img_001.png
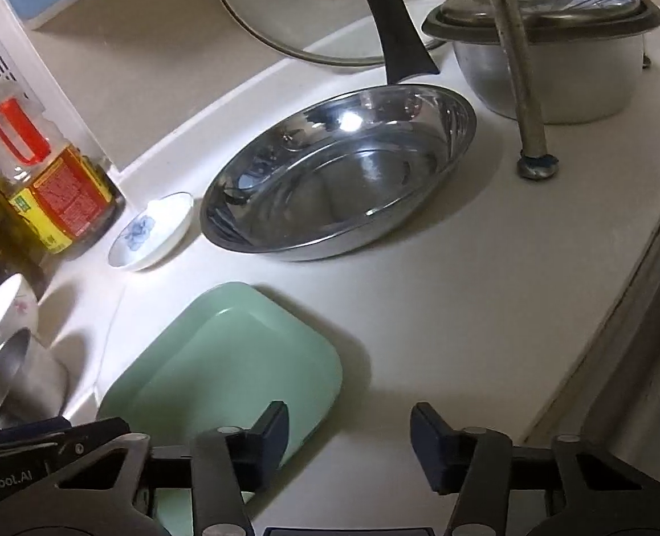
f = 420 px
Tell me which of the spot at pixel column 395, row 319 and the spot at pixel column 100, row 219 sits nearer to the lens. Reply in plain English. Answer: Measured from the camera, the closer of the spot at pixel column 395, row 319 and the spot at pixel column 100, row 219 is the spot at pixel column 395, row 319.
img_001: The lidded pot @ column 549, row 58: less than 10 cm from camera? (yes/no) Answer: No
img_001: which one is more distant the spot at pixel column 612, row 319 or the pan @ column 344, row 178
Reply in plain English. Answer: Of the spot at pixel column 612, row 319 and the pan @ column 344, row 178, the one sitting further away is the pan @ column 344, row 178.
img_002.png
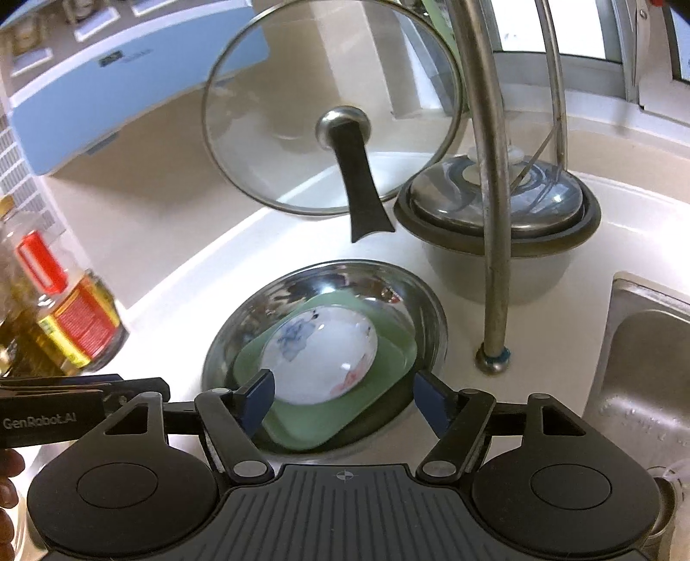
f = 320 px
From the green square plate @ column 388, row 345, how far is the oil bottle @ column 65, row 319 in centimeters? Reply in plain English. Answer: In the real scene, the green square plate @ column 388, row 345 and the oil bottle @ column 65, row 319 are separated by 41.9 cm, point to point.
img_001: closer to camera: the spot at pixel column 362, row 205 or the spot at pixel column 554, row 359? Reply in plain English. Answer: Out of the spot at pixel column 362, row 205 and the spot at pixel column 554, row 359, closest to the camera is the spot at pixel column 554, row 359.
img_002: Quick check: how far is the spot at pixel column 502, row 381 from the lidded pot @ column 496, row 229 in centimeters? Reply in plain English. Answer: The distance of the spot at pixel column 502, row 381 from the lidded pot @ column 496, row 229 is about 13.0 cm.
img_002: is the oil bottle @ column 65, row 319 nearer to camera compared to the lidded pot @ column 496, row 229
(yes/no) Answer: No
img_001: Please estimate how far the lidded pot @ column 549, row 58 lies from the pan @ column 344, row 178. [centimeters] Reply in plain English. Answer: distance from the lidded pot @ column 549, row 58 to the pan @ column 344, row 178 is roughly 17.1 cm
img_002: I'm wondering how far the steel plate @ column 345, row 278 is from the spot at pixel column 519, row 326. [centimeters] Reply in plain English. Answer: A straight line from the spot at pixel column 519, row 326 to the steel plate @ column 345, row 278 would be 17.0 cm long.
